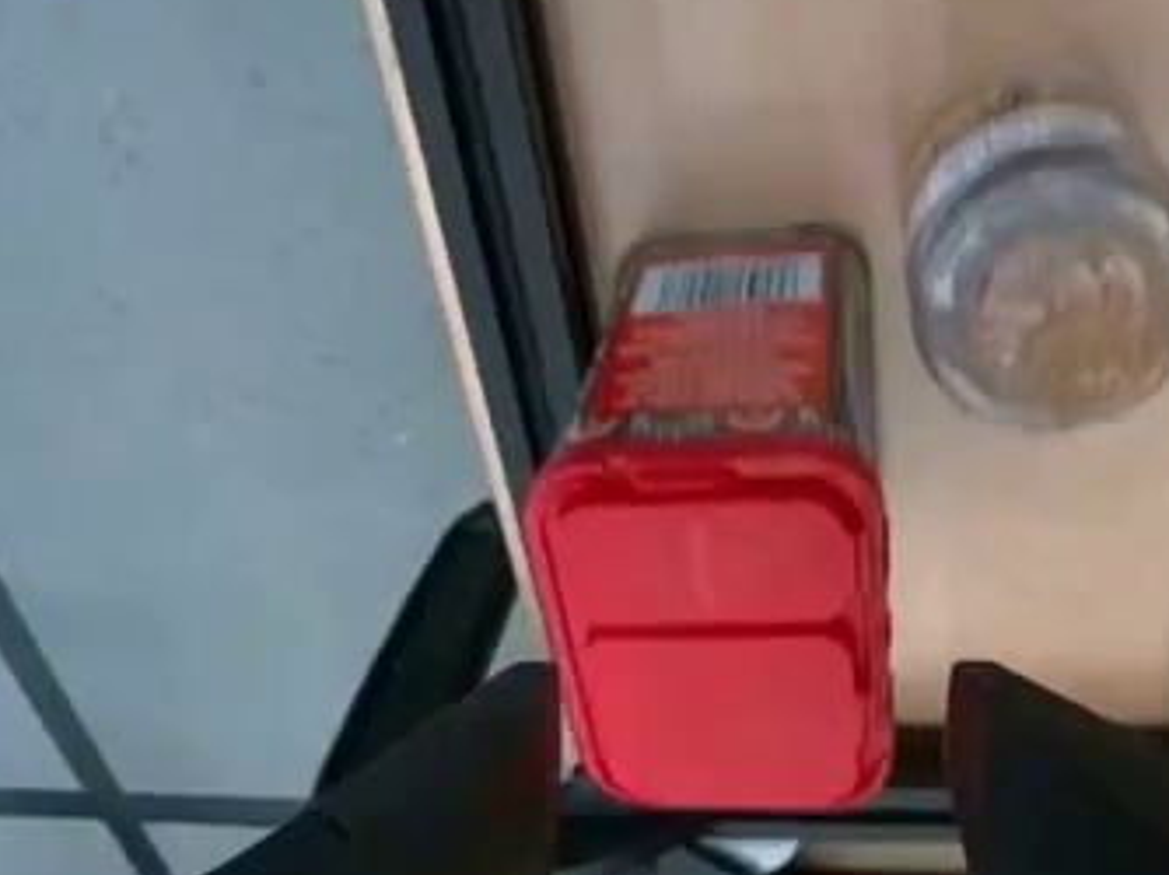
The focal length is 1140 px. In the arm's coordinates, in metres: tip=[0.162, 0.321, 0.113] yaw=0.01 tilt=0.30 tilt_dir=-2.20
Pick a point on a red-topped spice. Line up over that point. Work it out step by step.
Red-topped spice: pixel (712, 530)
Where the gripper would land: (803, 507)
Offset right in the picture ≈ -0.011 m
Offset up in the picture ≈ -0.004 m
Picture right, in the arm's axes = (cos(yaw), sin(yaw)) = (cos(0.01), sin(0.01)) = (1.000, 0.010)
Picture up, in the arm's axes = (-sin(yaw), cos(yaw)) = (-0.010, 1.000)
Move = offset right × picture right + offset up × picture up = -0.011 × (1.000, 0.010) + (-0.004) × (-0.010, 1.000) = (-0.011, -0.004) m
Target = tip + move = (0.162, 0.321) + (-0.011, -0.004) = (0.151, 0.317) m
Length of the move = √((-0.011)² + (-0.004)²) = 0.012 m
Lined up before moving (within 0.02 m)? 0.012 < 0.02, so yes
